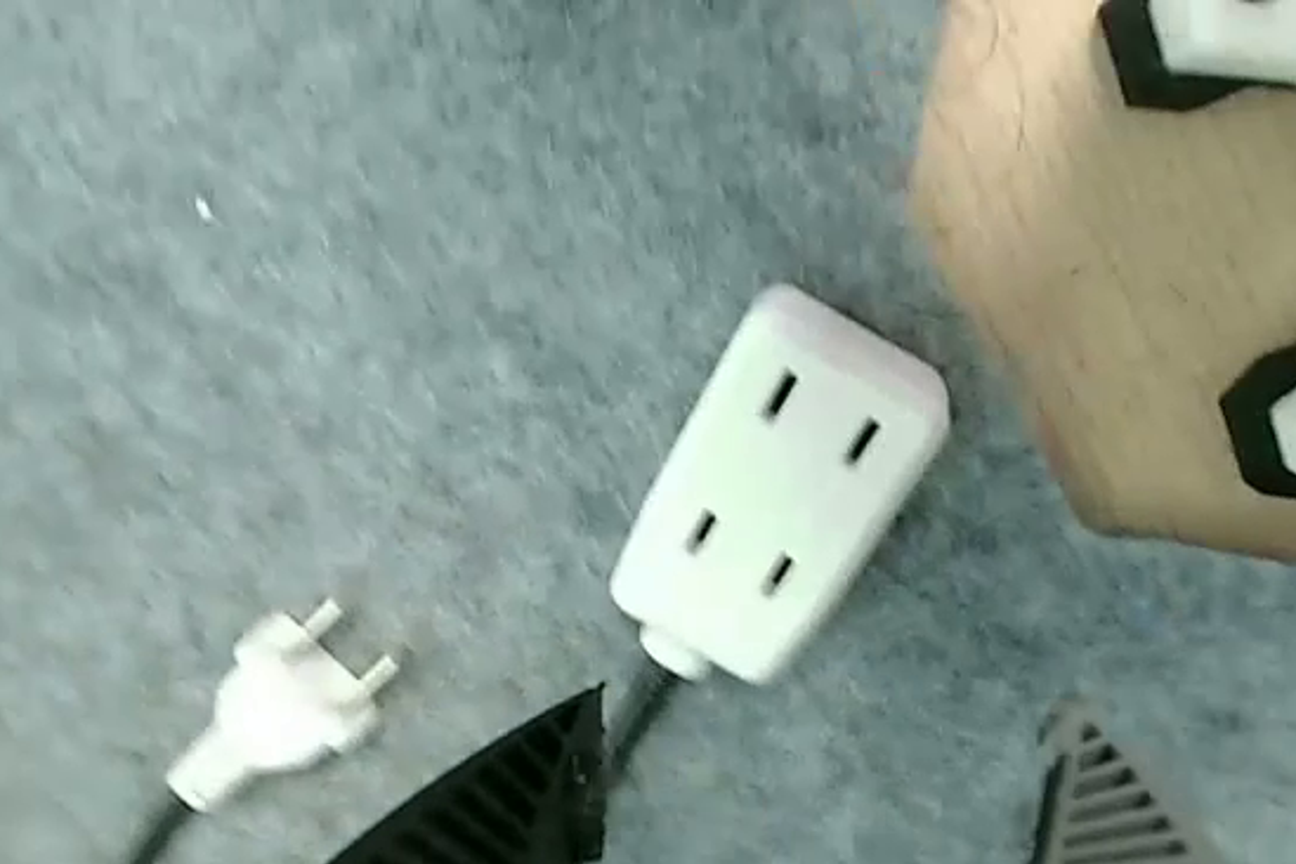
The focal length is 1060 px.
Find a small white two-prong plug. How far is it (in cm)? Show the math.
Location: (289, 709)
Edge pixels: (230, 674), (320, 760)
Apparent size = √((320 - 230)² + (760 - 674)²) = 124 px
Actual size ≈ 2.1 cm
Depth = focal length · actual size / apparent size = 1060 · 2.1 / 124 = 18.0 cm
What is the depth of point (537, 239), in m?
0.156
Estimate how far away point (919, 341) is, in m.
0.150
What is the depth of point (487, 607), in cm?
17.6
